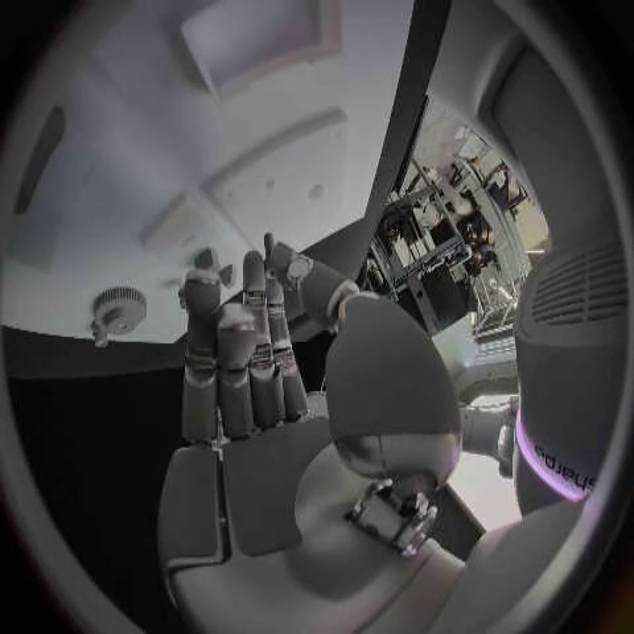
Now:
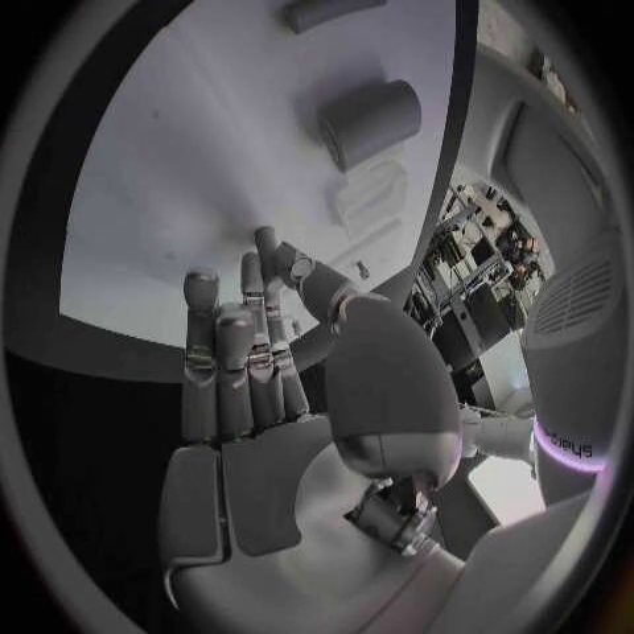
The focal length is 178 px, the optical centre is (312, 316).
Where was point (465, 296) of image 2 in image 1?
[422, 275]
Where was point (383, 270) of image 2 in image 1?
[322, 214]
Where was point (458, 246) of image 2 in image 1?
[419, 223]
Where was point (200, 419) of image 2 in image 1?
on the gripper
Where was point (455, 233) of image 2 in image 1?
[416, 209]
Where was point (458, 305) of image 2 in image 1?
[415, 283]
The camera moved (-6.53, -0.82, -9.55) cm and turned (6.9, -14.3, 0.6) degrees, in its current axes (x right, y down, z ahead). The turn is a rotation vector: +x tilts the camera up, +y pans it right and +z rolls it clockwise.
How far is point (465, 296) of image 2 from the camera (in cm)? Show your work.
In image 1: (422, 275)
Lens distortion: too large to triangulate
Depth ~ 98.3 cm
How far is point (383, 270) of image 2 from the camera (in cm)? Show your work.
In image 1: (322, 214)
Lens distortion: too large to triangulate
Depth ~ 30.1 cm
